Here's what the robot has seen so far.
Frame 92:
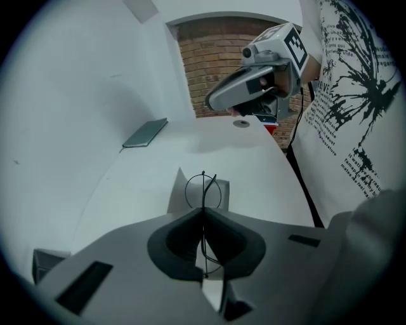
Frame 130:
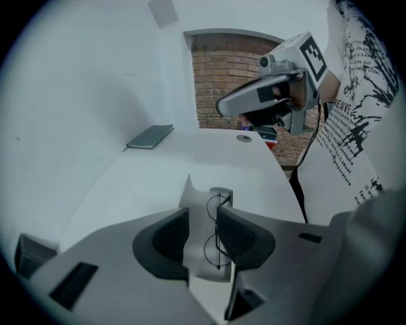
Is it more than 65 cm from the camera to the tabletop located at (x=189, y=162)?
nope
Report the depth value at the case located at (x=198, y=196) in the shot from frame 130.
20.8 cm
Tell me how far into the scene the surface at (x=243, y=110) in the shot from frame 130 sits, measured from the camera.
12.4 cm
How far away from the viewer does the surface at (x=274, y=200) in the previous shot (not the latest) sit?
16.3 cm
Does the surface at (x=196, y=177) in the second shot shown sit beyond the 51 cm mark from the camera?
nope
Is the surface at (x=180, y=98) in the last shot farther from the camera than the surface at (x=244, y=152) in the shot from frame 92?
yep
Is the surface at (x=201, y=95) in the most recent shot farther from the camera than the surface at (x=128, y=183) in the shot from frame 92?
yep
